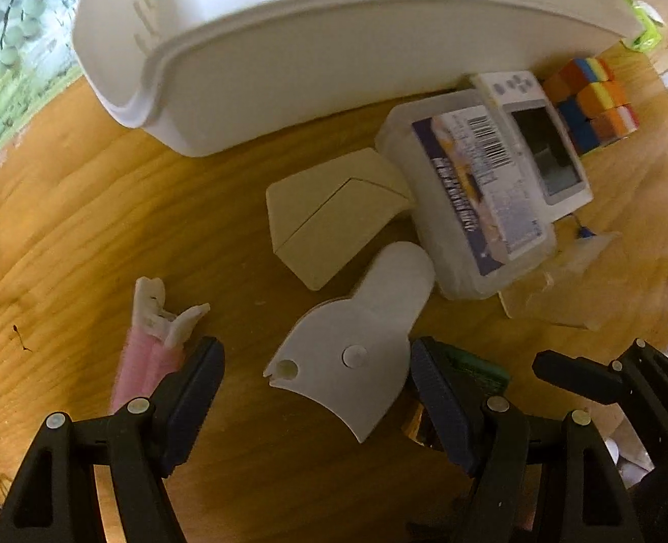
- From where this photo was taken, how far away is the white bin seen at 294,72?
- 9.4 centimeters.
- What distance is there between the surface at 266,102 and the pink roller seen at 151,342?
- 10.9 centimeters.
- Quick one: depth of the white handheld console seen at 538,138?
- 13.2 centimeters.
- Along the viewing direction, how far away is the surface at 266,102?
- 10.8 centimeters.
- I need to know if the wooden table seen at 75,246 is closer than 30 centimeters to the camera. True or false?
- True.
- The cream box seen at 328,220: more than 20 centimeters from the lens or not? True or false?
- False.
